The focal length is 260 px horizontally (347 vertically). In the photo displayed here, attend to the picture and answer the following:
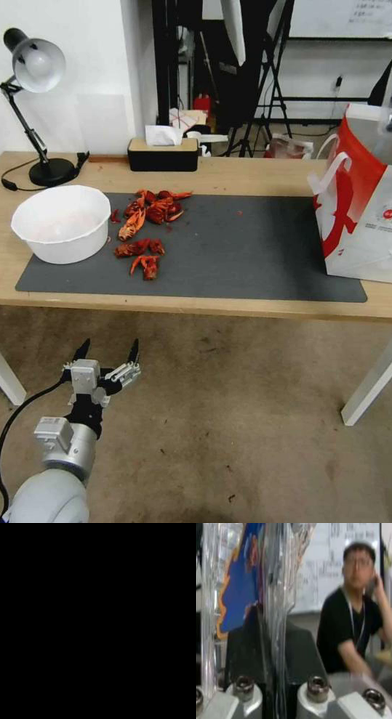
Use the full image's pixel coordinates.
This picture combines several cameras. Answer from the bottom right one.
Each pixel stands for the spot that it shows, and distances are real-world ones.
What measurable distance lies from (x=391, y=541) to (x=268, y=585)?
2848 millimetres

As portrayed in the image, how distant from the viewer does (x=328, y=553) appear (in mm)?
2563

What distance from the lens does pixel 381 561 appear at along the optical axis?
2.74 metres

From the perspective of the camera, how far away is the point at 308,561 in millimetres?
2517

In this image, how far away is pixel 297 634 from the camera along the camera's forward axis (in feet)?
0.41

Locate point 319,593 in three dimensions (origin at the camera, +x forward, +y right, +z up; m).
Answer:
(2.574, 0.230, 0.197)

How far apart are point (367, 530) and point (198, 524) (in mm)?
1924

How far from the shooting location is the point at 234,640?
0.375 feet

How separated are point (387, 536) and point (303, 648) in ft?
9.31

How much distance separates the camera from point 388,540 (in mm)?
2745

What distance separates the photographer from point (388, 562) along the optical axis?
9.048 ft

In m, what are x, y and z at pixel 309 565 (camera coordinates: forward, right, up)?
(2.516, 0.137, 0.392)

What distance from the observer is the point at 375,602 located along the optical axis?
181.8cm

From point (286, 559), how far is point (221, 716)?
0.07 meters
